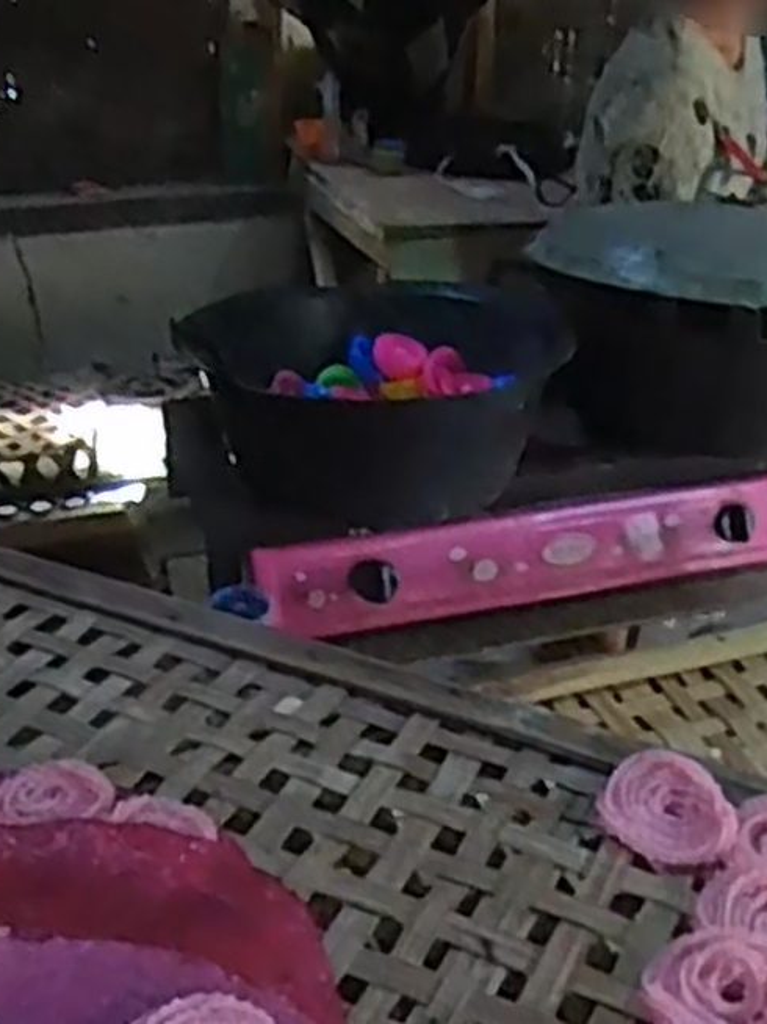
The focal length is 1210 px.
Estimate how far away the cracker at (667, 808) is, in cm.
70.6
